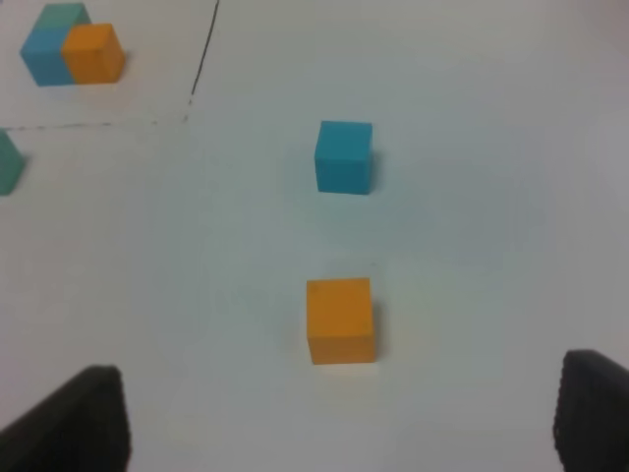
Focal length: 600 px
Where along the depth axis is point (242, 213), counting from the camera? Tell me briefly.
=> Point (242, 213) sits about 464 millimetres away.
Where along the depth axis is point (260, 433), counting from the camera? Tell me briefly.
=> Point (260, 433) sits about 355 millimetres away.
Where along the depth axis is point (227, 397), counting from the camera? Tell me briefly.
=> Point (227, 397) sits about 369 millimetres away.
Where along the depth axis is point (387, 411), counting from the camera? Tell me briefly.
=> Point (387, 411) sits about 360 millimetres away.
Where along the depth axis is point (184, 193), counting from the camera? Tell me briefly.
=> Point (184, 193) sits about 481 millimetres away.
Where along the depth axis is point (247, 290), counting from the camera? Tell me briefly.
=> Point (247, 290) sits about 419 millimetres away.
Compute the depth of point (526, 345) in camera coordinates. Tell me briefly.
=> Somewhere near 384 millimetres.
